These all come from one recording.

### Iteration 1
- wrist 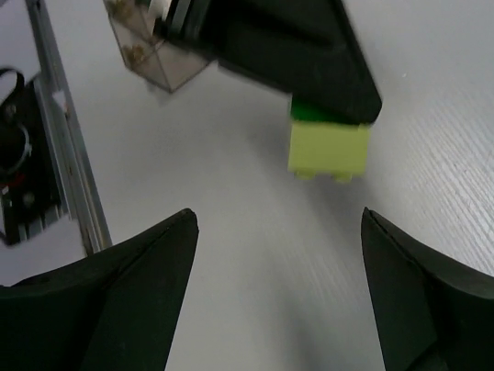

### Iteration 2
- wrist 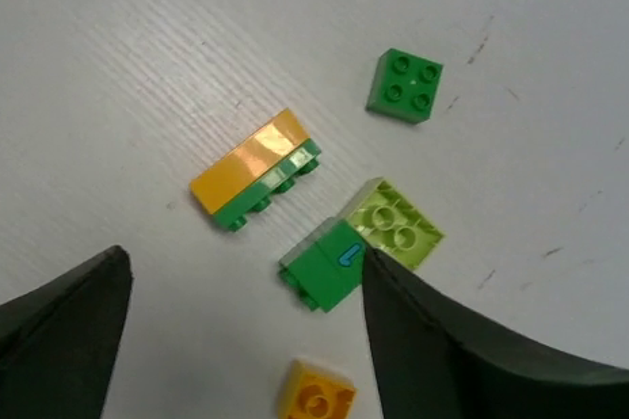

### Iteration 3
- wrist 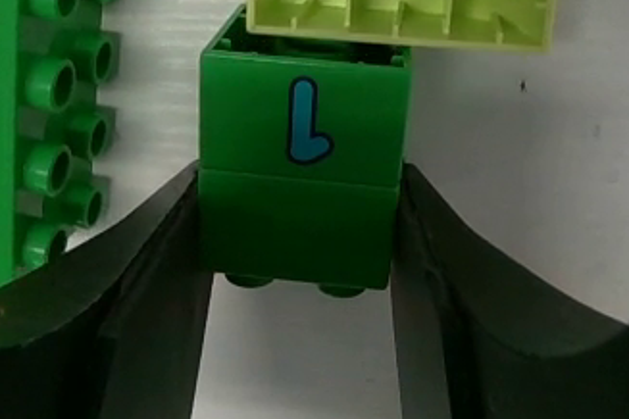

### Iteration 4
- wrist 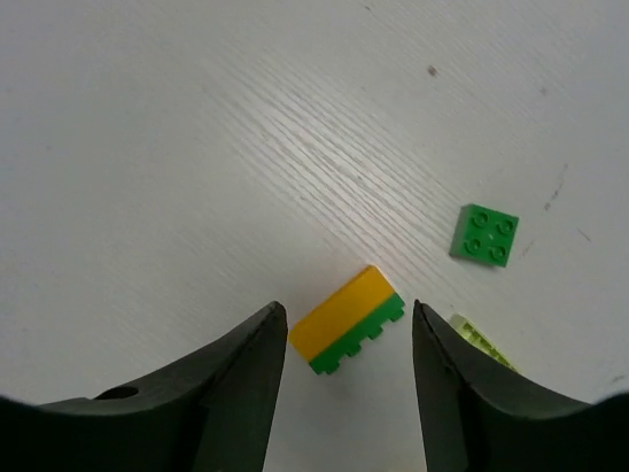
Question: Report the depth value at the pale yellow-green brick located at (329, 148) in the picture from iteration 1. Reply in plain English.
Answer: Looks like 14.9 cm.

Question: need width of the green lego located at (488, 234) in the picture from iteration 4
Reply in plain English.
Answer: Around 3.6 cm, I'd say.

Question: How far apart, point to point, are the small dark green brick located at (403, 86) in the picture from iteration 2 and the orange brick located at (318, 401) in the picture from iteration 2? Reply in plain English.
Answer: About 17.4 cm apart.

